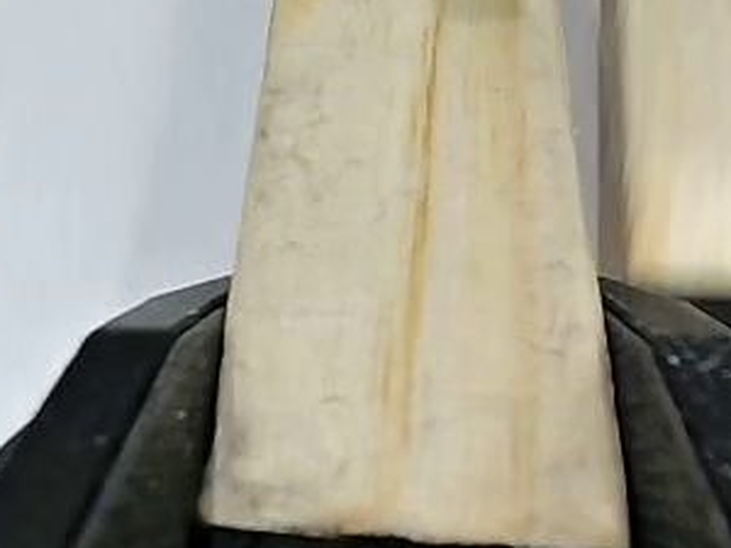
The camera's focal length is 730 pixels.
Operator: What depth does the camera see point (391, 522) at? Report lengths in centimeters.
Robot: Maybe 7.0 centimeters.
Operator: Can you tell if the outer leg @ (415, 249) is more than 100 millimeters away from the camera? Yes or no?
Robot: no
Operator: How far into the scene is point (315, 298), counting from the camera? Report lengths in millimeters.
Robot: Estimated at 81 millimeters.
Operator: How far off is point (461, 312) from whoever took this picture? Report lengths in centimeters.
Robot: 7.8 centimeters or so.
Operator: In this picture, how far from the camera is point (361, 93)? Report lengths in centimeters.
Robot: 9.3 centimeters from the camera.
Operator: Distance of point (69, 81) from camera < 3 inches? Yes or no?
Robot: no
